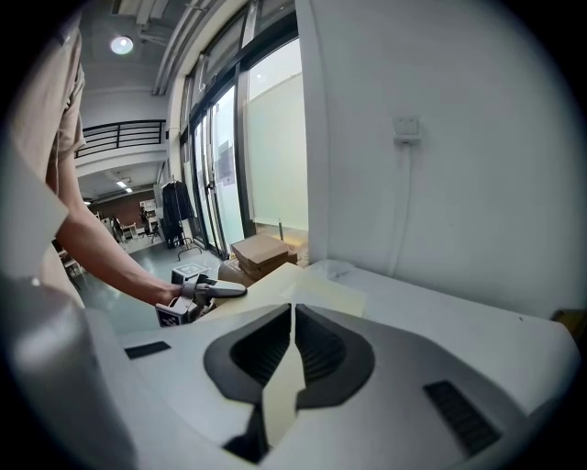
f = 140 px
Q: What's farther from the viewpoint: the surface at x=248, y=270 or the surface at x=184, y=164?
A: the surface at x=184, y=164
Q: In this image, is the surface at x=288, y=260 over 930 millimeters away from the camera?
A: no
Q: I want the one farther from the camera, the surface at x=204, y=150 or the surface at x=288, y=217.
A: the surface at x=204, y=150
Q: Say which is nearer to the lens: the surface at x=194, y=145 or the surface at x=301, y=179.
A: the surface at x=301, y=179
